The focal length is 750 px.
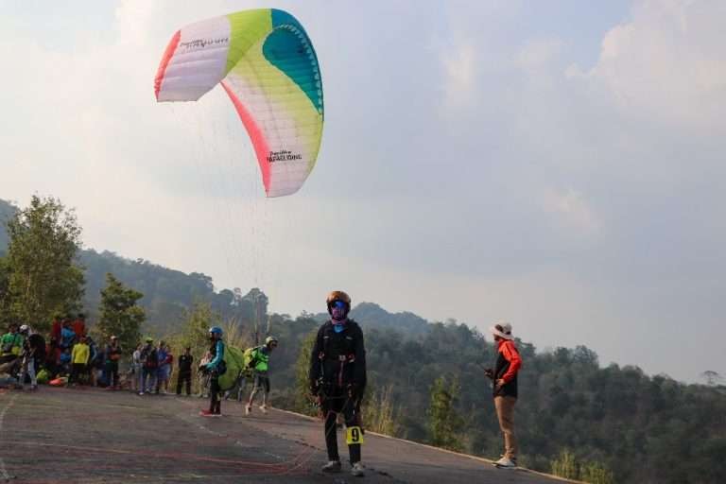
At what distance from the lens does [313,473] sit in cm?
779

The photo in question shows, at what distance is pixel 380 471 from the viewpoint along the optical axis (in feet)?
27.9

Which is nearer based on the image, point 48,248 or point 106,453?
point 106,453

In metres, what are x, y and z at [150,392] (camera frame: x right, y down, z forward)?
(-5.98, 4.25, 21.03)

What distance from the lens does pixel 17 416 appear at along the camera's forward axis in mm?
10750

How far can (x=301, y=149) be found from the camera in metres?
14.9

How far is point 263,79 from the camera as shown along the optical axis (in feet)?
50.0

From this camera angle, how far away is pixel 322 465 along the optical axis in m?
8.52

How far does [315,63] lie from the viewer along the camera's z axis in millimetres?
15148

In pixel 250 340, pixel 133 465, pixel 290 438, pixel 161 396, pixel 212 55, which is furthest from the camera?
pixel 250 340

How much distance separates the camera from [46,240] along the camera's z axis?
1405 inches

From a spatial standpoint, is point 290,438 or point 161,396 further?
point 161,396

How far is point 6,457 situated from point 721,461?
8243cm

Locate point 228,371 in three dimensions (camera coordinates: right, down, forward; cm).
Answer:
(-254, 243, 1408)

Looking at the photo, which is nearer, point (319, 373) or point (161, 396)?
point (319, 373)

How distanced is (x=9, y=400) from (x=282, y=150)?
687 cm

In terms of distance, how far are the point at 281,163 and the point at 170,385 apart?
24192 millimetres

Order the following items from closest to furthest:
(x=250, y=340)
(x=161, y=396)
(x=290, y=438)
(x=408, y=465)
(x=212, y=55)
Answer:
(x=408, y=465)
(x=290, y=438)
(x=212, y=55)
(x=161, y=396)
(x=250, y=340)

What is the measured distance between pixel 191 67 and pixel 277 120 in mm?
2095

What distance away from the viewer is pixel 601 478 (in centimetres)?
3547

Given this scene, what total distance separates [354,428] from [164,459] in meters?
1.99

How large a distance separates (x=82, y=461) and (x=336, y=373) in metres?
2.64

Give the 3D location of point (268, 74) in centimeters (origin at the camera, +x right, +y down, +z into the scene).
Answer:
(-191, -341, 1518)
